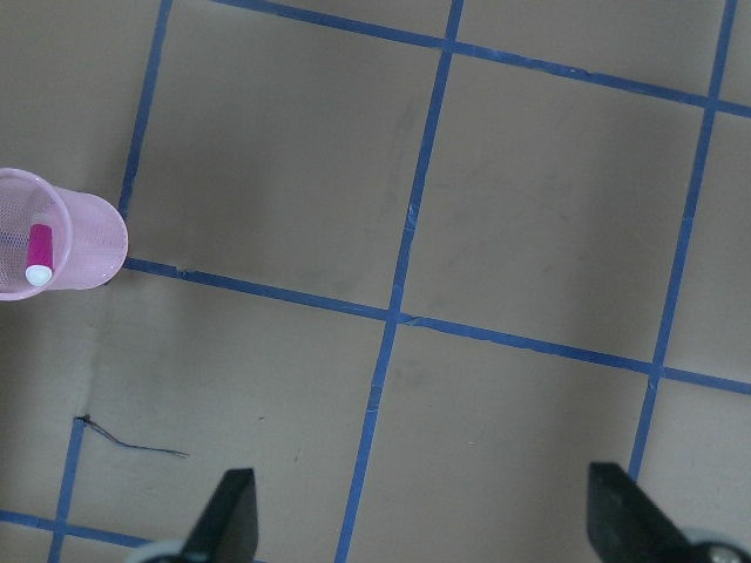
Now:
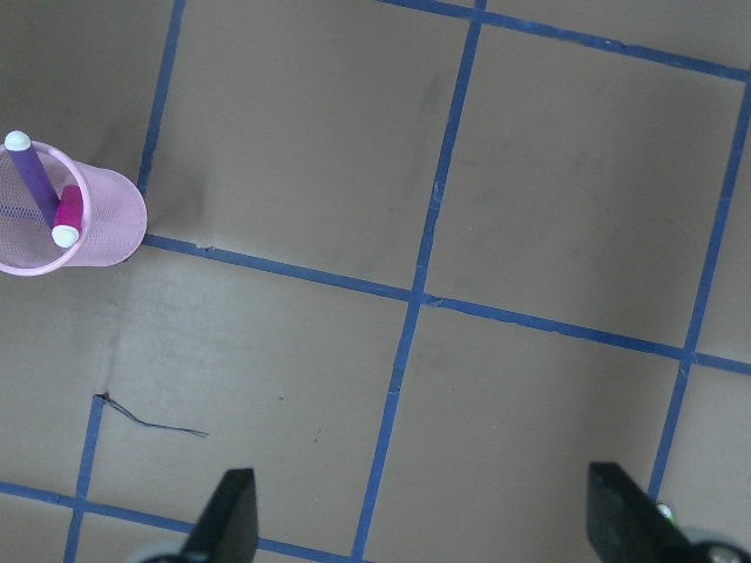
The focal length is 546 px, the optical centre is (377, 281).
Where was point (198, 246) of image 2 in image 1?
[179, 269]
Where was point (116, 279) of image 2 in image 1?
[97, 302]
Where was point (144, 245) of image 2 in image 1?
[125, 268]
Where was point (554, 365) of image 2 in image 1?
[528, 381]
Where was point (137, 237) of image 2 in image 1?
[118, 260]
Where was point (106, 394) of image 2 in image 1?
[86, 417]
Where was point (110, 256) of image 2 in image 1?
[91, 279]
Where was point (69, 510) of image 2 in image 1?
[50, 533]
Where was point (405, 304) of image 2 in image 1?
[382, 323]
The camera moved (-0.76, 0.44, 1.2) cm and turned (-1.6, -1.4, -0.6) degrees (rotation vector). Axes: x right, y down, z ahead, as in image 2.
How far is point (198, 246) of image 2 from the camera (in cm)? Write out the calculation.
Match in image 1: (179, 269)
Lens distortion: small
Corrected for the turn = (179, 269) rotated by (1.6, 1.4, 0.6) degrees = (194, 252)
Disparity in y = 252 - 246 = 6 px, too small to triangulate
Depth by eye ≈ 46.1 cm
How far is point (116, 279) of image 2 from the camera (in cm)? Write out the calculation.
Match in image 1: (97, 302)
Lens distortion: small
Corrected for the turn = (97, 302) rotated by (1.6, 1.4, 0.6) degrees = (114, 284)
Disparity in y = 284 - 279 = 5 px, too small to triangulate
Depth by eye ≈ 46.2 cm
